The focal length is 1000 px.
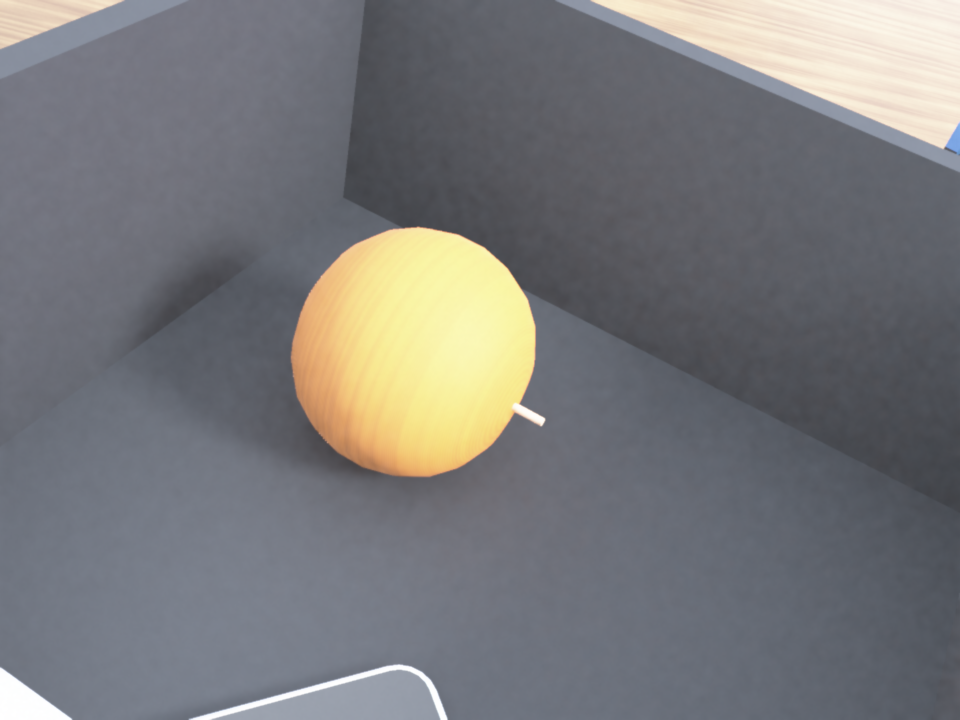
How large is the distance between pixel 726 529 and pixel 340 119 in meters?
0.214

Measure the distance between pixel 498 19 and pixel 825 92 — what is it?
327 millimetres

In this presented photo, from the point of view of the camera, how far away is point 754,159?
1.073ft

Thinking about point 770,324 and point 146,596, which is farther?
point 770,324

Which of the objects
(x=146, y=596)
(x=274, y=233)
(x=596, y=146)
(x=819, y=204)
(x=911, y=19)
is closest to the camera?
(x=146, y=596)

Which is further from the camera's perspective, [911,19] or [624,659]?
[911,19]

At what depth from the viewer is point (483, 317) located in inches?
11.10

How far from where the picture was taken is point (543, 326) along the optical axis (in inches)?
15.47

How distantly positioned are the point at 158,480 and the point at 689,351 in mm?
198

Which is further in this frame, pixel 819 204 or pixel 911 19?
pixel 911 19

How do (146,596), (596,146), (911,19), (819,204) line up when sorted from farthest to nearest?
(911,19) → (596,146) → (819,204) → (146,596)

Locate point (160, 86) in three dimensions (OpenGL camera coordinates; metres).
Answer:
(-0.093, 0.080, -0.292)

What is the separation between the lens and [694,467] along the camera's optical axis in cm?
35.3

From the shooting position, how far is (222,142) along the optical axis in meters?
0.332

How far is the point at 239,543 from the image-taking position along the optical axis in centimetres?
29.6

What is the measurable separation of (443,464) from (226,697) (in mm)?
87

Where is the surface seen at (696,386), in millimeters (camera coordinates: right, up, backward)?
(83, -10, -384)

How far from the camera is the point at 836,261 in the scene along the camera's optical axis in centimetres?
33.2

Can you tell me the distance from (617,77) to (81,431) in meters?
0.209

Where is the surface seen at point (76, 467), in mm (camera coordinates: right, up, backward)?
(-123, -33, -305)

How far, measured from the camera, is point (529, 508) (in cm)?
32.6

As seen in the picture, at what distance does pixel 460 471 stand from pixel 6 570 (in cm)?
13.8

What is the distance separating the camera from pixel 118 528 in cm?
29.2
